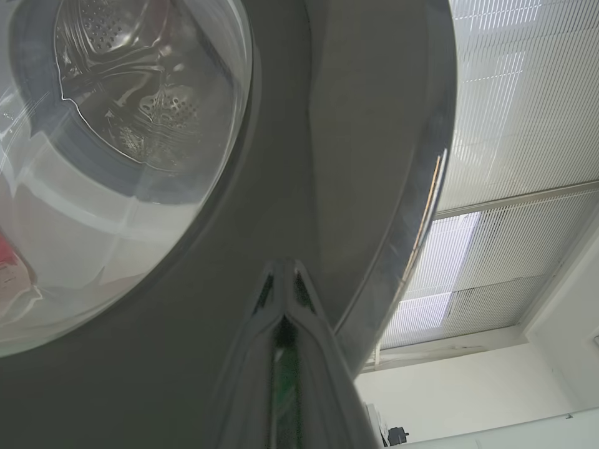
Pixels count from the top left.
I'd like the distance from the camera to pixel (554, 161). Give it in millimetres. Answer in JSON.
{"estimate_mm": 1514}
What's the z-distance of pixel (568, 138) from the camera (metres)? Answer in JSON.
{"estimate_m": 1.427}
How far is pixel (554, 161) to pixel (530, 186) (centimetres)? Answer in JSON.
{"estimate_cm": 15.8}
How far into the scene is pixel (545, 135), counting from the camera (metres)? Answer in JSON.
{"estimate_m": 1.414}
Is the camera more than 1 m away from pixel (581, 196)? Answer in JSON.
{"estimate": true}
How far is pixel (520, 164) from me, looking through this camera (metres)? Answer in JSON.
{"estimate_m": 1.516}
